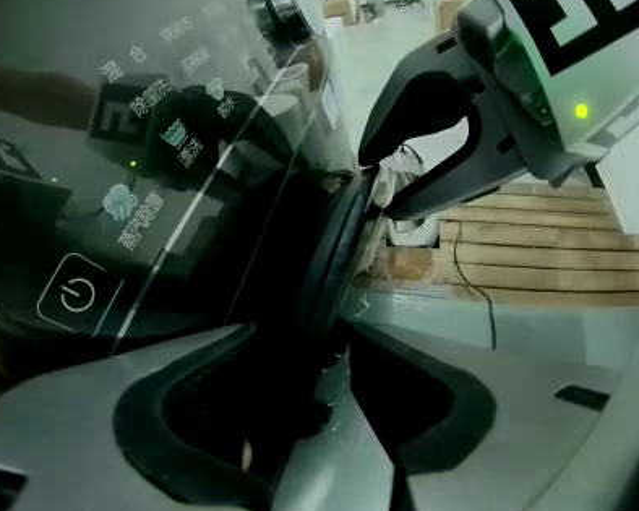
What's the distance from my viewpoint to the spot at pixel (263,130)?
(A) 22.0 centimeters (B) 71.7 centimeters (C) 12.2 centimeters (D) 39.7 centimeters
(C)
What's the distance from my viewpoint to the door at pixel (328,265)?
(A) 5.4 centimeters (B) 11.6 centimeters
(B)
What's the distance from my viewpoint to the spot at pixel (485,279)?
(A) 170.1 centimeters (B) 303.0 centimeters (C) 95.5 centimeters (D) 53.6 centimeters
(C)
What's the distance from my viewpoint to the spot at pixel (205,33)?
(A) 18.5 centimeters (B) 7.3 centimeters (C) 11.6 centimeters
(B)
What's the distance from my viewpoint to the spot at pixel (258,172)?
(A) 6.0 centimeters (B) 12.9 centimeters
(B)
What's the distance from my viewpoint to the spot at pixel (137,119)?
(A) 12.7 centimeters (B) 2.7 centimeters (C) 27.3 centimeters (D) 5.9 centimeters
(D)
